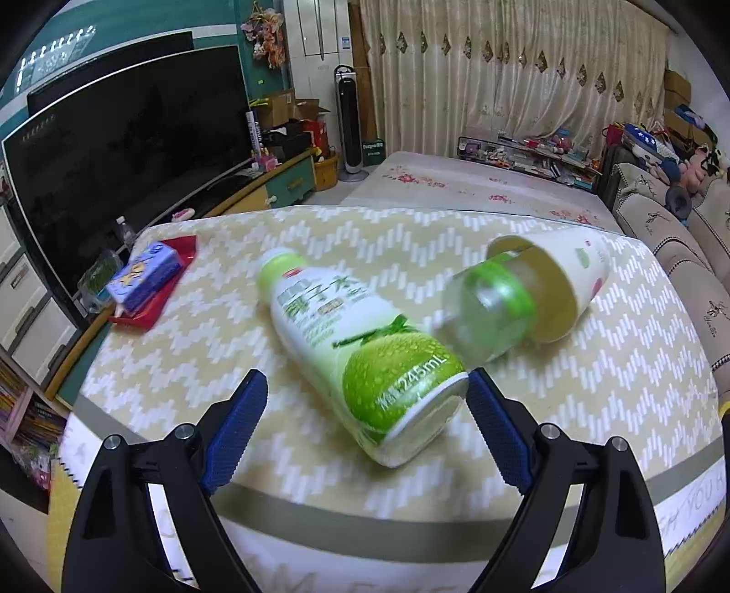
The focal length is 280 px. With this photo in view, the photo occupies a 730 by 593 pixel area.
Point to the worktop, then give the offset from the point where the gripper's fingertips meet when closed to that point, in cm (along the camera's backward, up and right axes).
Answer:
(183, 365), offset (-3.5, -1.1, -12.6)

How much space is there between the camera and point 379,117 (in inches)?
87.50

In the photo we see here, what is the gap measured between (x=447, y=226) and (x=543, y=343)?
0.119 meters

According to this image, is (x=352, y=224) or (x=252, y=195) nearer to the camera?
(x=352, y=224)

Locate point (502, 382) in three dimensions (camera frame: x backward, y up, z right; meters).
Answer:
(-0.144, -0.047, 0.082)

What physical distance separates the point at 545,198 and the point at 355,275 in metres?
1.848

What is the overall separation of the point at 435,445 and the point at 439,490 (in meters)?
0.024

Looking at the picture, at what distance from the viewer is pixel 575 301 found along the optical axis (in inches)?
4.62

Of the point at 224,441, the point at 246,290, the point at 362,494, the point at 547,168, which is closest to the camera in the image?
the point at 224,441

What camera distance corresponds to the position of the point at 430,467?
0.383 feet

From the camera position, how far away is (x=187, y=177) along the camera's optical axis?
120.1 centimetres

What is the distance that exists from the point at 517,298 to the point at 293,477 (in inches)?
5.69

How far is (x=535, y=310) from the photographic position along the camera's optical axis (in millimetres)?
127

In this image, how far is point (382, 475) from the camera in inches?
4.58

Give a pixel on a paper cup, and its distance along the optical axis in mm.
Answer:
[566,283], 120 mm

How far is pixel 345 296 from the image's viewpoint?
0.127 m

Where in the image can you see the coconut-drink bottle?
(361, 347)

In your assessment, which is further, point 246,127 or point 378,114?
point 378,114

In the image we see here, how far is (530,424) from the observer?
0.231 ft

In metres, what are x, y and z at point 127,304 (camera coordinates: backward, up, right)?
(-0.184, -0.004, -0.207)
